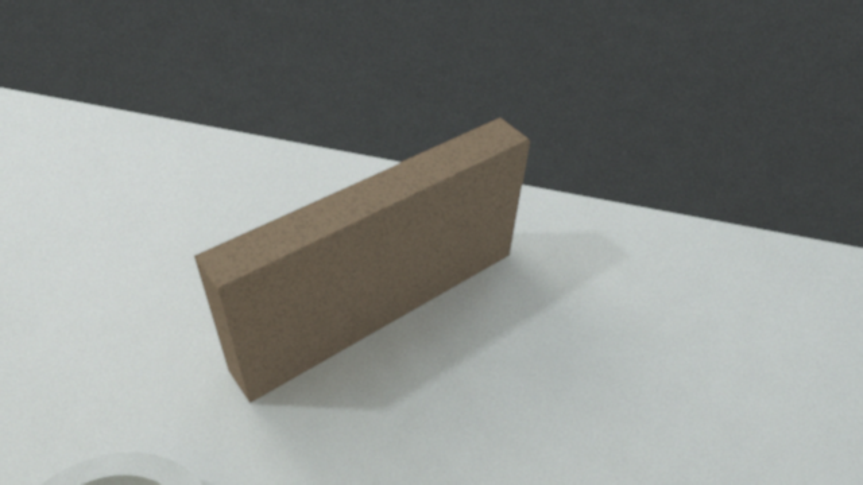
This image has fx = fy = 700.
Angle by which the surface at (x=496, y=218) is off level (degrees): 90
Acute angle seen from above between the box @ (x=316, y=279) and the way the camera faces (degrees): 50
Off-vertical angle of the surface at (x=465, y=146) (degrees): 90
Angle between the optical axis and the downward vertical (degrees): 44
